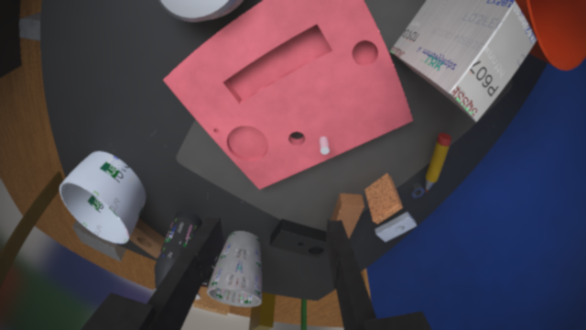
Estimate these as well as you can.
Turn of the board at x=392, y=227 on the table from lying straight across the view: 44°
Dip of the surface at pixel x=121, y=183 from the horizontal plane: 86°
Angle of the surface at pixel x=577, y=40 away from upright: 0°
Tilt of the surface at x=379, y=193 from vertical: 0°
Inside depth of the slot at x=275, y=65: 12 mm
